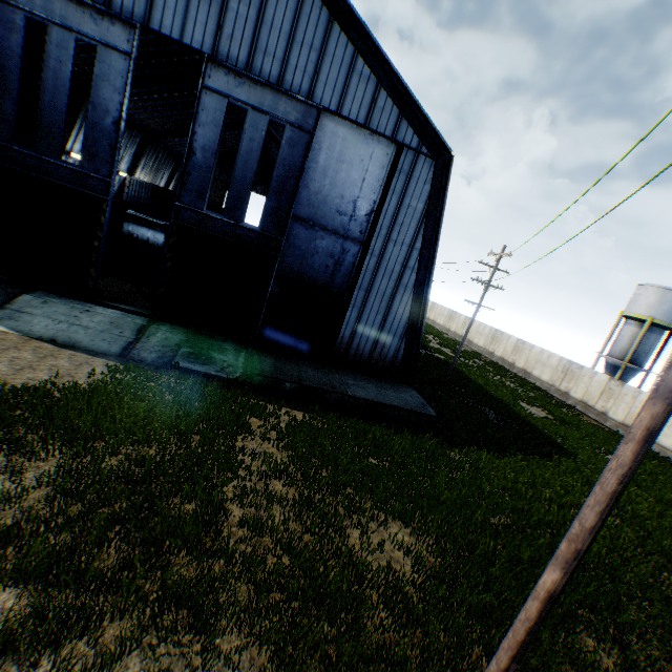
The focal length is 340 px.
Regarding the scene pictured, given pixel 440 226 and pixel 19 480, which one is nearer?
pixel 19 480

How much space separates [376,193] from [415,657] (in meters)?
15.2

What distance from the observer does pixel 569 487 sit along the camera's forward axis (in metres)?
13.2

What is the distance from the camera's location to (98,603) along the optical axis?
4504 mm

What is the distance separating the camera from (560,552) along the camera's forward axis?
13.5ft

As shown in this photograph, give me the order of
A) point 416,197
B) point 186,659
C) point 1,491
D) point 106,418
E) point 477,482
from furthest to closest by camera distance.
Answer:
point 416,197 → point 477,482 → point 106,418 → point 1,491 → point 186,659

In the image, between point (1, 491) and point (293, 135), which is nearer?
point (1, 491)

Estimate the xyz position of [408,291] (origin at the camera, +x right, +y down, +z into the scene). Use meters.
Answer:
(3.63, -2.22, 16.73)

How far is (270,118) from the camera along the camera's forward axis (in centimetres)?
1352

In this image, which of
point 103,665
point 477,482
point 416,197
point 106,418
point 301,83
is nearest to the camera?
point 103,665

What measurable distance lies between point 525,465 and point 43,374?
17340 millimetres

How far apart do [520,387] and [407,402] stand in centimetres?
2004

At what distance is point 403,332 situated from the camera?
17.3 metres

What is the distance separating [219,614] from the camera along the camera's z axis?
15.7 feet

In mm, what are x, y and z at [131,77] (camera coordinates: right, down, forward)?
(-7555, -9575, 12430)

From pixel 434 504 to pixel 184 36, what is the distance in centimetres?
1824

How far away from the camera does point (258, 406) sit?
11.3m

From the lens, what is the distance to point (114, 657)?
171 inches

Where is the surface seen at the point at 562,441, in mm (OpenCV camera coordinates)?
(12637, 5894, 18766)

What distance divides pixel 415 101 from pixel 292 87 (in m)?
5.09

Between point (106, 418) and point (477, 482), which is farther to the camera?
point (477, 482)

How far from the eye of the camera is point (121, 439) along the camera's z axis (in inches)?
306

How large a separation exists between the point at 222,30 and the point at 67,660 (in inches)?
697
